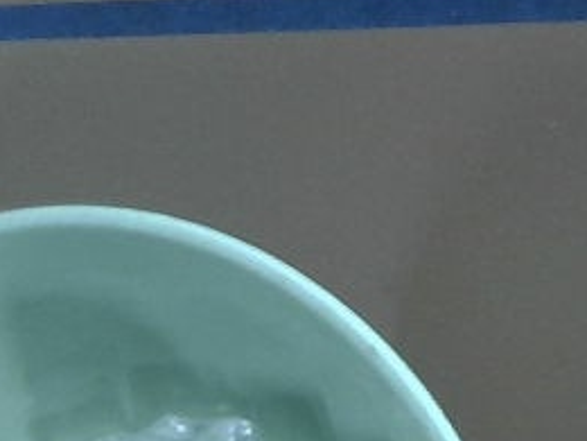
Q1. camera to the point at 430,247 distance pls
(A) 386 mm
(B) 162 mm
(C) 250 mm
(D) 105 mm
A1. C

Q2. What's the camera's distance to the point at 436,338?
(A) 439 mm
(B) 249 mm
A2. B

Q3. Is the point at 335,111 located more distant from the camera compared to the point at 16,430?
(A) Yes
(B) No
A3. A

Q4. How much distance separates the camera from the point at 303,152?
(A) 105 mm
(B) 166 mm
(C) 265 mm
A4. C

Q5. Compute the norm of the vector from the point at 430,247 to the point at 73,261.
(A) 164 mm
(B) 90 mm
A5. B

